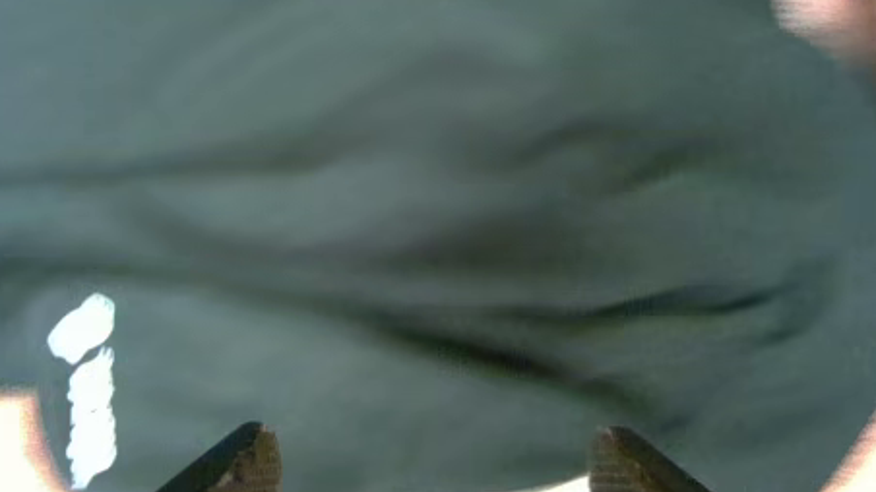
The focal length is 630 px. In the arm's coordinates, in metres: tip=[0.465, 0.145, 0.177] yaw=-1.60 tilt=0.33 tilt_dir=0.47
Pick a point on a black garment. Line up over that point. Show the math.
Black garment: at (479, 204)
Where the gripper would land: (502, 249)
Offset right in the picture ~ -0.010 m
Offset up in the picture ~ 0.020 m
Picture right, in the arm's axes = (cos(yaw), sin(yaw)) = (cos(-1.60), sin(-1.60)) = (-0.029, -1.000)
Picture up, in the arm's axes = (-sin(yaw), cos(yaw)) = (1.000, -0.029)
Move = offset right * picture right + offset up * picture up = -0.010 * (-0.029, -1.000) + 0.020 * (1.000, -0.029) = (0.020, 0.009) m
Target = tip + move = (0.465, 0.145) + (0.020, 0.009) = (0.485, 0.154) m
Length of the move = sqrt(0.020**2 + 0.009**2) = 0.022 m
Lined up before moving (within 0.02 m)? 0.022 >= 0.02, so no
